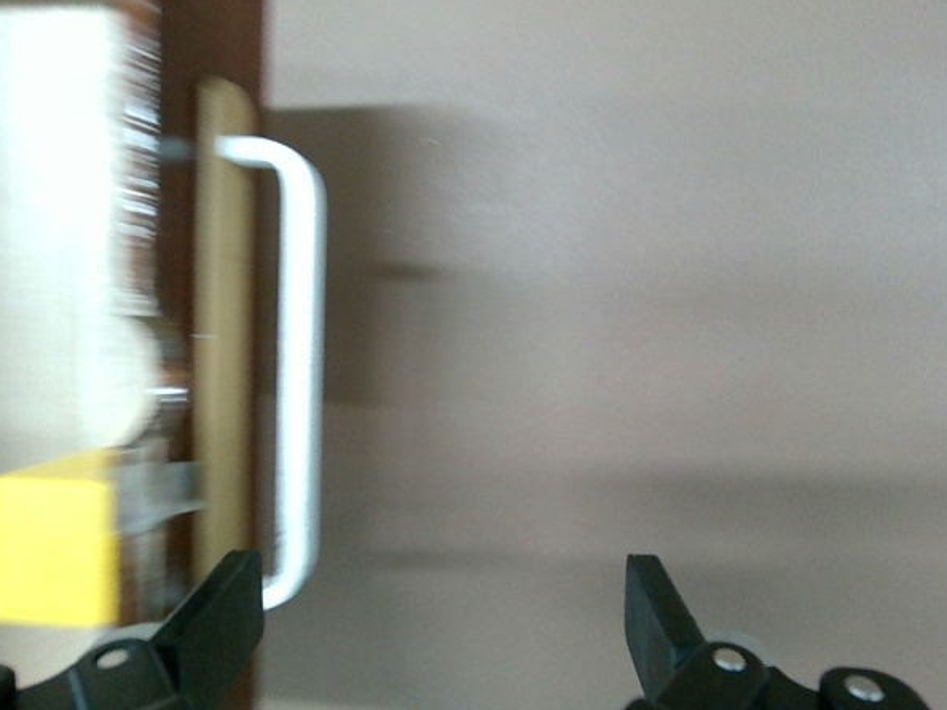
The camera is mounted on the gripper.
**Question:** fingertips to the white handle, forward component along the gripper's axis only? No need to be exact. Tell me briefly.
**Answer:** 6 centimetres.

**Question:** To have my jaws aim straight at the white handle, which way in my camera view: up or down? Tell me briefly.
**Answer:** Move the hand up.

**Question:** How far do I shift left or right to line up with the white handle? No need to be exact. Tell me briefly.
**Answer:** Around 5 centimetres to the left.

